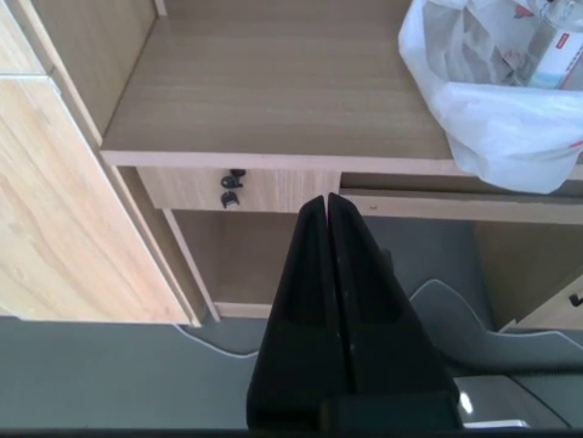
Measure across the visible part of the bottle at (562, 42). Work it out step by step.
Real span ≈ 5.0 cm
Opposite edges: (536, 30), (582, 52)
Apparent span = √((582 - 536)² + (52 - 30)²) = 51 px
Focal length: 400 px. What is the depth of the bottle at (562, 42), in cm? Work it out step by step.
Depth = focal length × real span / apparent span = 400 × 5.0 / 51 = 39.2 cm
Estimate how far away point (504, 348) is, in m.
1.011
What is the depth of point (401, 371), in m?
0.066
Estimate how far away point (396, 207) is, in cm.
57.7
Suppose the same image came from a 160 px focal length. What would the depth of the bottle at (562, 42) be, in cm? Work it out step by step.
Depth = focal length × real span / apparent span = 160 × 5.0 / 51 = 15.7 cm
